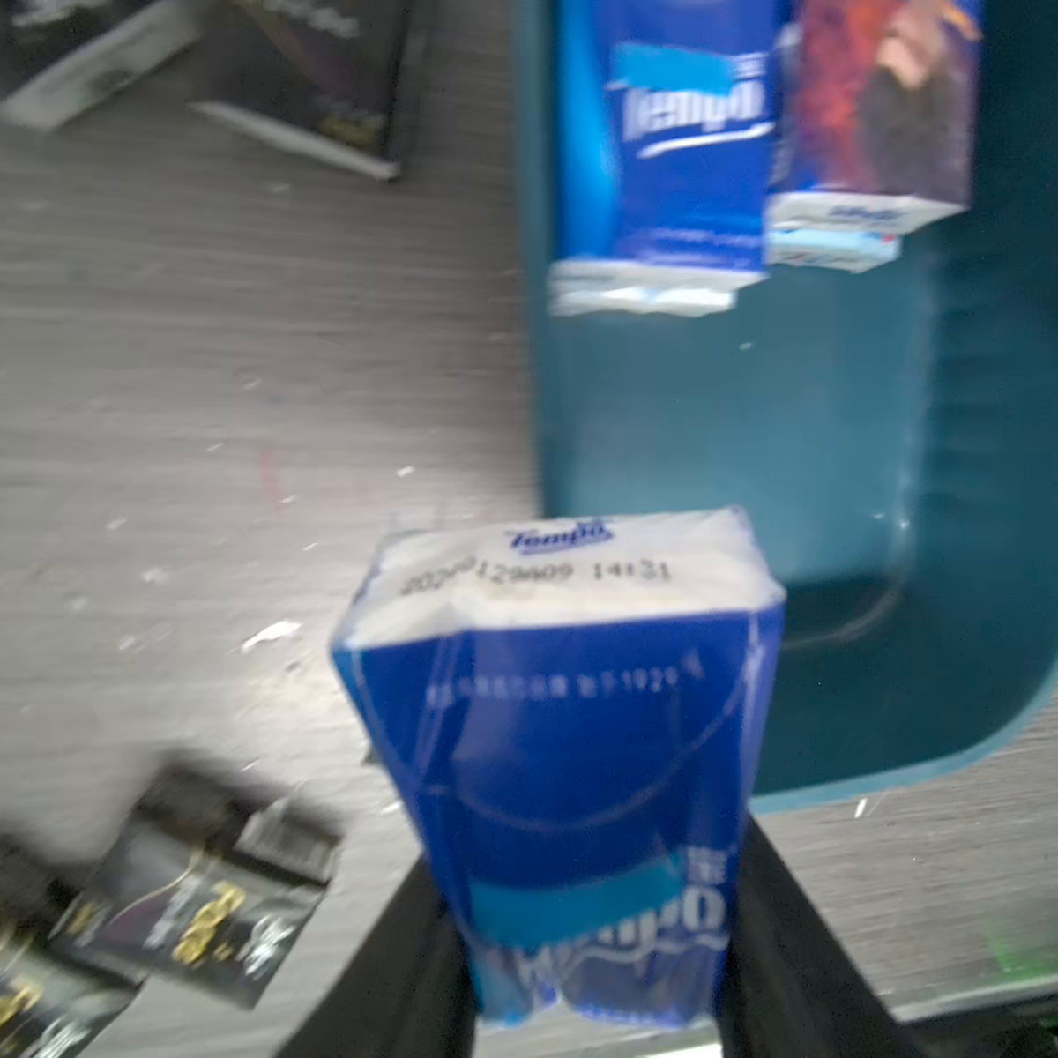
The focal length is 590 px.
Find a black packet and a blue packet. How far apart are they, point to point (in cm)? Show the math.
Black packet: at (309, 68), depth ≈ 14.5 cm
Blue packet: at (668, 100), depth ≈ 12.9 cm
Gap across the image ≈ 8.8 cm
Depth gap = 14.5 - 12.9 = 1.6 cm
Straight-line distance = √(gap across the image² + depth gap²) = √(8.8² + 1.6²) = 8.9 cm
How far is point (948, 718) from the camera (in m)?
0.18
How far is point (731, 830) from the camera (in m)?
0.06
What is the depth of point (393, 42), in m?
0.15
